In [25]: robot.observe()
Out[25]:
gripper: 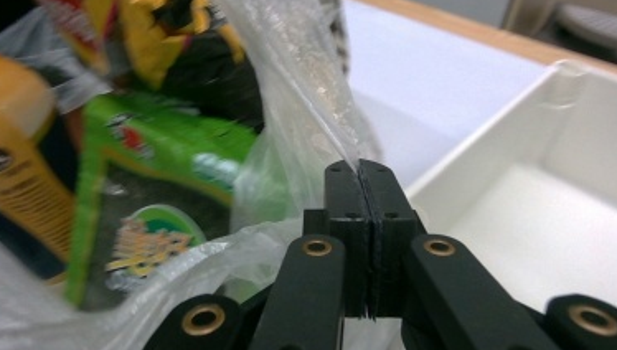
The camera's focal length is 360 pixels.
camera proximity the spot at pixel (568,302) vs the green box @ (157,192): the spot at pixel (568,302)
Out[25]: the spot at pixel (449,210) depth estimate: 207 millimeters
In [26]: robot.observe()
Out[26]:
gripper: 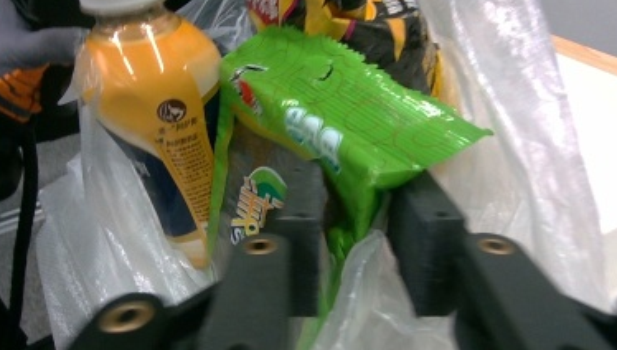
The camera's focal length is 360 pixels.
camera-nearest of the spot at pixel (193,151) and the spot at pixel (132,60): the spot at pixel (132,60)
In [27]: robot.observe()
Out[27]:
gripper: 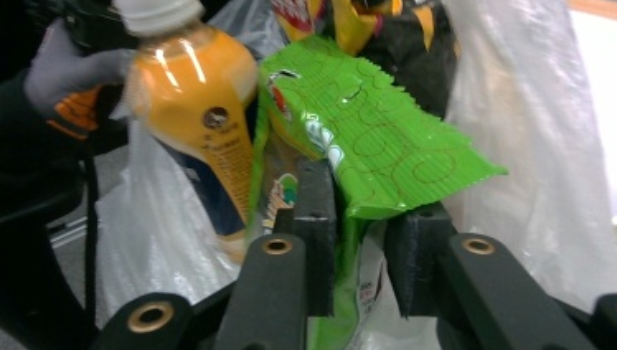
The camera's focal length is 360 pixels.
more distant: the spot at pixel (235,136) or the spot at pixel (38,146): the spot at pixel (38,146)
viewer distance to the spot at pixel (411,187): 82 millimeters
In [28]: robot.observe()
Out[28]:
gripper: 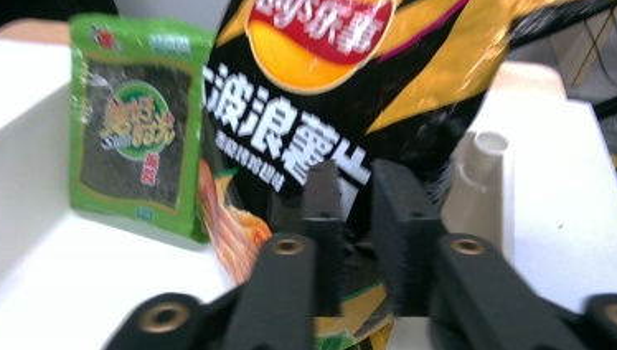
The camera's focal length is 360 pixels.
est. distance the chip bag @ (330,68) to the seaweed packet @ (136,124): 172 millimeters
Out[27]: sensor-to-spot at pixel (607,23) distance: 361 millimeters
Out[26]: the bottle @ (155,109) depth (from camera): 142 millimeters
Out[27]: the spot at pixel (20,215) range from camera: 305 millimeters
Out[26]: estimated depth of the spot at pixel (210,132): 164 millimeters
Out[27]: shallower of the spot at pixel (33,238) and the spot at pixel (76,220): the spot at pixel (33,238)
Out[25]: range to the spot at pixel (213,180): 142 millimeters
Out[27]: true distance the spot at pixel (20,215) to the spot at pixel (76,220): 998 millimeters
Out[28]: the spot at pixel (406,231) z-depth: 74 millimeters
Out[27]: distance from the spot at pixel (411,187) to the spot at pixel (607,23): 437 millimeters
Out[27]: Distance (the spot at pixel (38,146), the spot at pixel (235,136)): 217 millimeters
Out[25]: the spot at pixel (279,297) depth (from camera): 58 millimeters
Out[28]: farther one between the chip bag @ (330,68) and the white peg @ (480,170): the white peg
